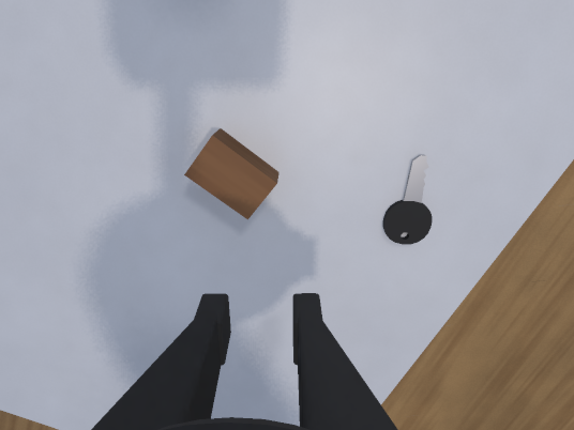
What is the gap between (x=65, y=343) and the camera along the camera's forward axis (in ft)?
0.727

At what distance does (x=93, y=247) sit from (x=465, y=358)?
0.713 feet

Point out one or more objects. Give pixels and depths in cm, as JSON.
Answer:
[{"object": "key", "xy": [410, 209], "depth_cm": 18.0}, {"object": "block", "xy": [232, 173], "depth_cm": 16.0}]

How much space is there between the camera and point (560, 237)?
18.8 centimetres

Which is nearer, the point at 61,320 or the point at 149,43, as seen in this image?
the point at 149,43

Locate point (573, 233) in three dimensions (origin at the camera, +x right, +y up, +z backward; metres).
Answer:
(0.144, -0.009, -0.186)

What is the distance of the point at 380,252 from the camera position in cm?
19.3

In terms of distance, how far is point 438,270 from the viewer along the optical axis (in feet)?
0.643

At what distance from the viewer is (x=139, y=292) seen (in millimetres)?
206

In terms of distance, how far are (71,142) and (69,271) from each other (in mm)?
72

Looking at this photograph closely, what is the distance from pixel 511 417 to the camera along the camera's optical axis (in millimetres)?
236

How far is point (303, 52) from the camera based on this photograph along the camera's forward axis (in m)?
0.157

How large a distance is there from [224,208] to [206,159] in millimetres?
34

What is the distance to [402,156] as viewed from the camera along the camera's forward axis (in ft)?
0.569

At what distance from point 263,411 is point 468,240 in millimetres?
162

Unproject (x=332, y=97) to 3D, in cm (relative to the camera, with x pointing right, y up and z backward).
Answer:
(2.0, 5.2, -16.4)
